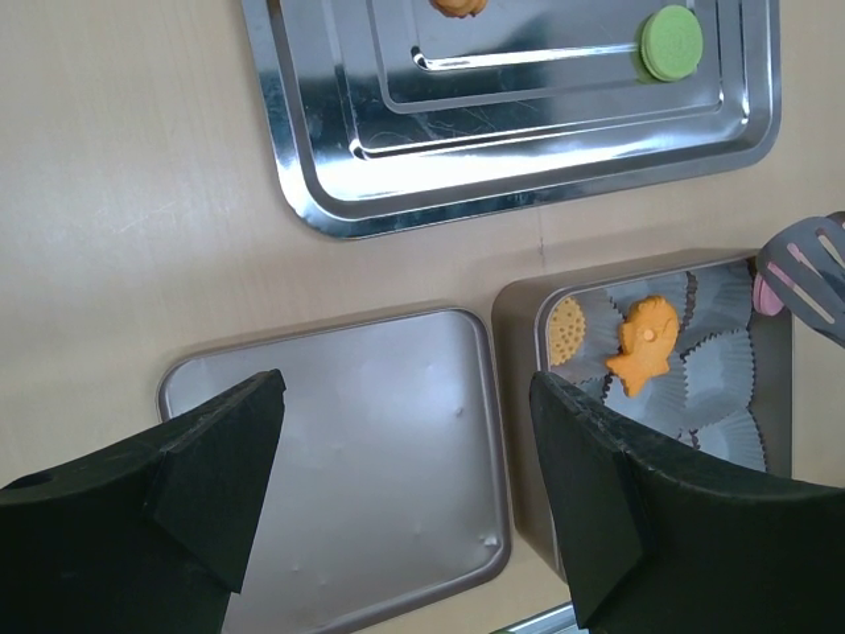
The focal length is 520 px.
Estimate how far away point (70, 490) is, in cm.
6.6
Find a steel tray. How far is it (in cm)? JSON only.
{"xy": [415, 118], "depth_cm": 28.9}
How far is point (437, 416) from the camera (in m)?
0.317
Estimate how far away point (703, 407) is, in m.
0.352
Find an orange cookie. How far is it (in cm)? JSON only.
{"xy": [650, 329], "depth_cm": 31.1}
